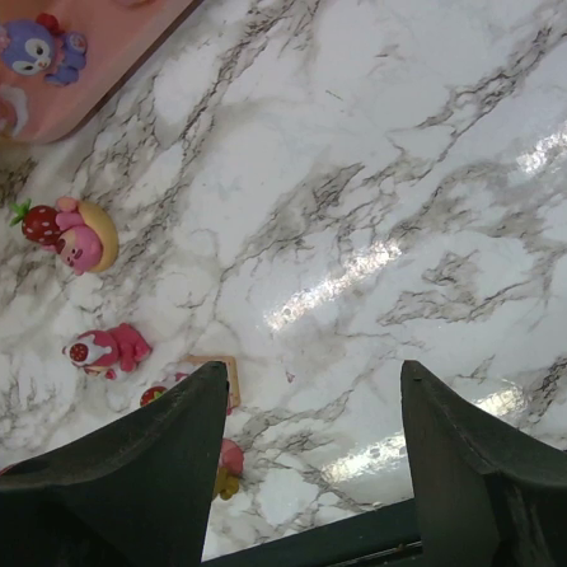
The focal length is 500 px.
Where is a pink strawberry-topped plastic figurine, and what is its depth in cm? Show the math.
Location: (109, 352)
Endpoints: (85, 371), (134, 328)
Size in pixels = sqrt((134 - 85)**2 + (371 - 328)**2) = 65 px
Physical size ~ 5.0 cm
Distance = focal length * physical size / size in pixels = 500 * 5.0 / 65 = 38.5 cm
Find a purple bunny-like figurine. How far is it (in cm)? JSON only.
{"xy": [31, 45], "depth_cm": 32.1}
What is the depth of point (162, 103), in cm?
37.2
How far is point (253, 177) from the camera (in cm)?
34.9
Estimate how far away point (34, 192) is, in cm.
44.5
